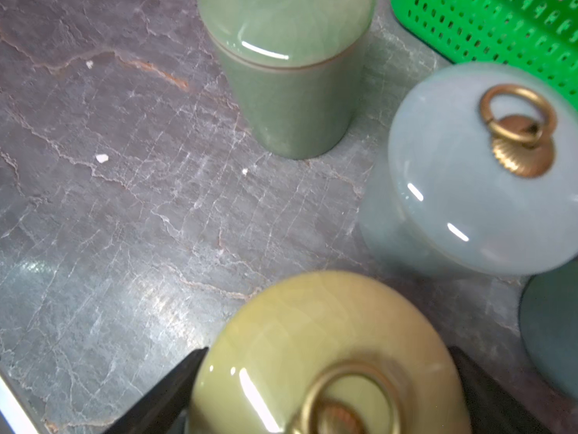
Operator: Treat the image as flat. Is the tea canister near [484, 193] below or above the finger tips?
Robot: above
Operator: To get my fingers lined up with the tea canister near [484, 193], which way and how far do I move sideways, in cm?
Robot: 5.3 to the right
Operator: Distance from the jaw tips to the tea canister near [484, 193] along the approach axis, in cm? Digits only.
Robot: 1.8
